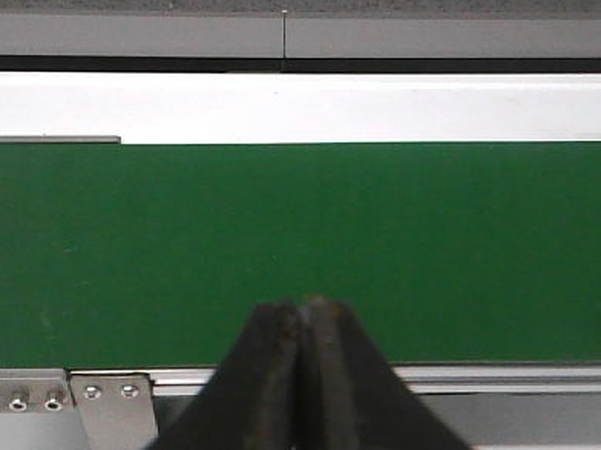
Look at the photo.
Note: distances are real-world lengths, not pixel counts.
Between pixel [37, 441] and pixel [9, 88], the distance is 28.8 cm.
Pixel [430, 0] lies at a distance from pixel [17, 158] of about 32.3 cm.
Pixel [17, 158] is at a depth of 39.7 cm.
The distance from the camera to pixel [37, 441] is 36.3 cm.
